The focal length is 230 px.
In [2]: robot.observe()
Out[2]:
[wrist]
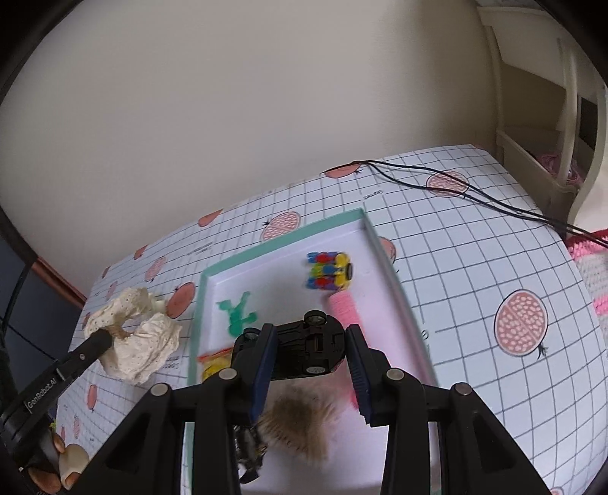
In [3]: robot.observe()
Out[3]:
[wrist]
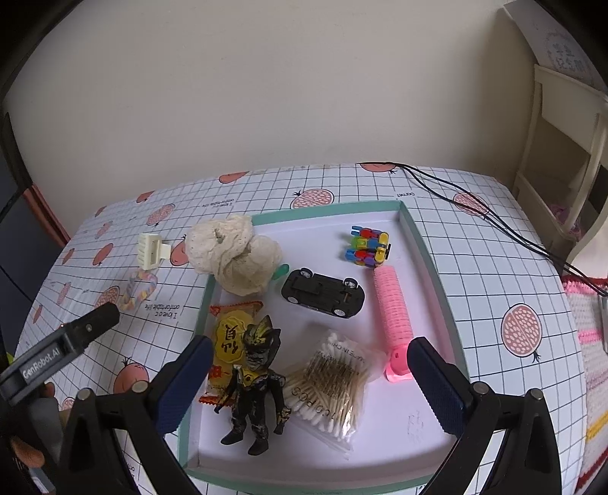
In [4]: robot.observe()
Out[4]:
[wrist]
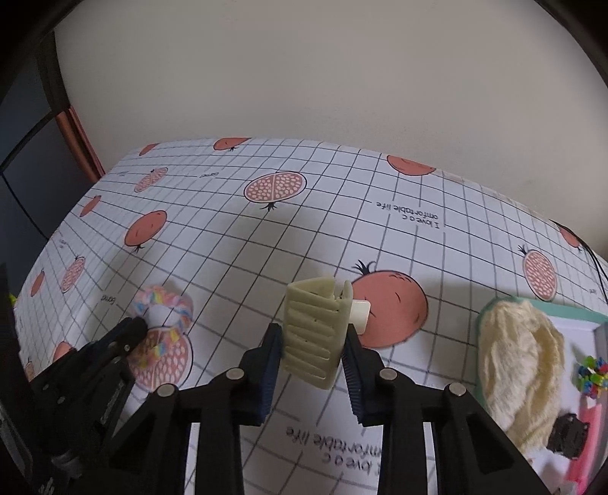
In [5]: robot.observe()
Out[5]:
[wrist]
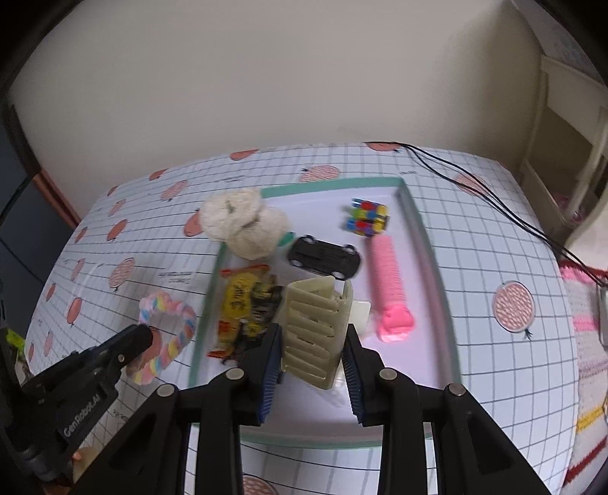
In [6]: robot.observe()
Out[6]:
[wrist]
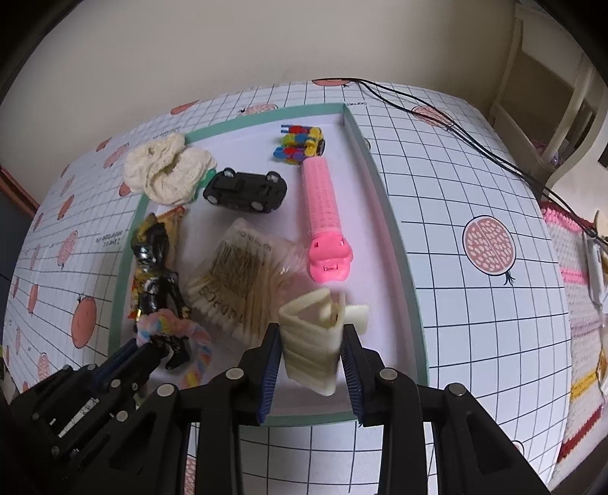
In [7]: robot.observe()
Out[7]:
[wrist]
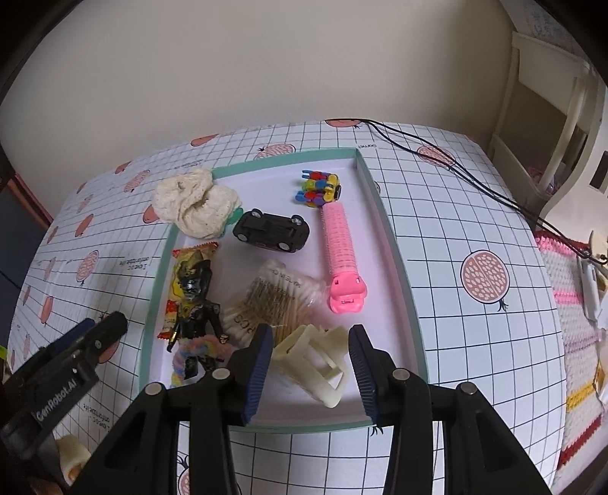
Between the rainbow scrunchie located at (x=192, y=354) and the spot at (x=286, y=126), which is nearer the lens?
The nearer one is the rainbow scrunchie located at (x=192, y=354).
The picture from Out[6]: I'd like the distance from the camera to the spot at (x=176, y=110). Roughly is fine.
34 cm, roughly.
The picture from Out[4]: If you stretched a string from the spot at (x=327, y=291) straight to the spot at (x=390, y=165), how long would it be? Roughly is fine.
About 23 cm apart.
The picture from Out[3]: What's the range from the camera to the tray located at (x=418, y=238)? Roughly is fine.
23 cm.
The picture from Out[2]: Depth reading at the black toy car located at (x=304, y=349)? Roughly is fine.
11 cm, roughly.
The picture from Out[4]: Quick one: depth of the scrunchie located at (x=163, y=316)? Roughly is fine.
About 18 cm from the camera.
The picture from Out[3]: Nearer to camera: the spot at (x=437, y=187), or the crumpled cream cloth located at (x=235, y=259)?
The crumpled cream cloth located at (x=235, y=259).
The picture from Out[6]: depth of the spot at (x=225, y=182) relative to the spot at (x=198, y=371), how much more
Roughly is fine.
Around 6 cm, I think.
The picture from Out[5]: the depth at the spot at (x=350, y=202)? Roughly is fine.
30 cm.
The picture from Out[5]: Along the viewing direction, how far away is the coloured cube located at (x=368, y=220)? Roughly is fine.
I'd say 24 cm.
